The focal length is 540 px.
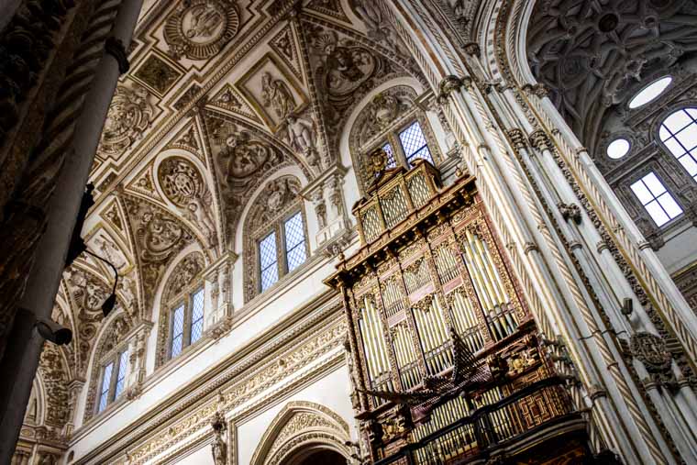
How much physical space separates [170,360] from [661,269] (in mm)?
12220

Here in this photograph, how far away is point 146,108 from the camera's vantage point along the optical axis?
1527 cm

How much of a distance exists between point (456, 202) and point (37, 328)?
7346 millimetres

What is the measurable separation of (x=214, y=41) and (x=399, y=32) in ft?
17.7

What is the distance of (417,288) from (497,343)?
1.87m

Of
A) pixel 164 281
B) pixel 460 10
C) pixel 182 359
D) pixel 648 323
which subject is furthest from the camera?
pixel 164 281

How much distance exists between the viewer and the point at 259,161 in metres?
15.7

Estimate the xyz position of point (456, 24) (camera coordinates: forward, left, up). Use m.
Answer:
(11.13, -2.22, 4.29)

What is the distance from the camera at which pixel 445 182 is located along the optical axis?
10594 mm

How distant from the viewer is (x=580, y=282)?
6.66 metres

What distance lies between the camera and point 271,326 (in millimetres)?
11789

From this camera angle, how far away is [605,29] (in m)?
12.5

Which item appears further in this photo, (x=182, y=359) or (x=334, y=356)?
(x=182, y=359)

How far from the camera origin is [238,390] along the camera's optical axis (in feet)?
39.1

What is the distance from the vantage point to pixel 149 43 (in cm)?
1398

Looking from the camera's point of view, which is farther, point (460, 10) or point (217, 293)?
point (217, 293)

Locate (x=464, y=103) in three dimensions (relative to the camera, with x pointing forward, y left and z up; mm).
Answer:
(9359, -2008, 2238)

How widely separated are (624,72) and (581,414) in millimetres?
10382

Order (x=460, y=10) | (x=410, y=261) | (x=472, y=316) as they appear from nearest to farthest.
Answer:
(x=472, y=316), (x=410, y=261), (x=460, y=10)

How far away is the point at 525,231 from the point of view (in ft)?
23.9

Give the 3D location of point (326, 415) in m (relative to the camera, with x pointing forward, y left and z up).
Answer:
(9.86, 0.39, -3.33)

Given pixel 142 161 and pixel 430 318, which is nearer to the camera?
pixel 430 318

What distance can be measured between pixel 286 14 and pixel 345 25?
5.19ft
